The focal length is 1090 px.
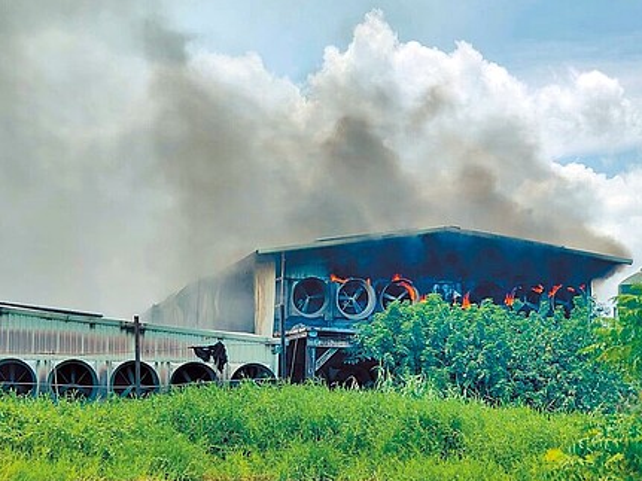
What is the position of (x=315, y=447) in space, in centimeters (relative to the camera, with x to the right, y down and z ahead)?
(-10, 368, 1935)

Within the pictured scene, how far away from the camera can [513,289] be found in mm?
29025

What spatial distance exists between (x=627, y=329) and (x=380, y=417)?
40.3 ft

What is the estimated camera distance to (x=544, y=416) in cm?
1985

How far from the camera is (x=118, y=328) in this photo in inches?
991

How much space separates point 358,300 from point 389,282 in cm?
94

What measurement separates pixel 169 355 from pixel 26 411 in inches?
274

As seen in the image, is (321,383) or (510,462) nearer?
(510,462)

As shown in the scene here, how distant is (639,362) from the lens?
7479 mm

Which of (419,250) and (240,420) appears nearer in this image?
(240,420)

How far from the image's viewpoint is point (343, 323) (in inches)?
1091

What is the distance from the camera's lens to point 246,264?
1215 inches

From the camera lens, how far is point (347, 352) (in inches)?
1083

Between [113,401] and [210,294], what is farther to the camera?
[210,294]

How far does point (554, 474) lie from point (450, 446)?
11284 millimetres

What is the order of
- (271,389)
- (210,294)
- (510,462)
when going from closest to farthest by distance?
(510,462) < (271,389) < (210,294)

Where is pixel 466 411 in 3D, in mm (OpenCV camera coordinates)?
(2578, 3027, 19301)

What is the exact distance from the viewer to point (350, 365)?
93.5 ft

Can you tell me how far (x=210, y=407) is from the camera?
20549 mm

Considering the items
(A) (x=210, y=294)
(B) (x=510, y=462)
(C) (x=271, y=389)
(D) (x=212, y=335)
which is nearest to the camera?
(B) (x=510, y=462)

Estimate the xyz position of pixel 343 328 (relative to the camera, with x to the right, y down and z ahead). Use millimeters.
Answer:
(567, 2232, 27718)

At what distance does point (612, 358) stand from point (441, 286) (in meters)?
20.9

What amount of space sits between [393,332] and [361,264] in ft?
9.96
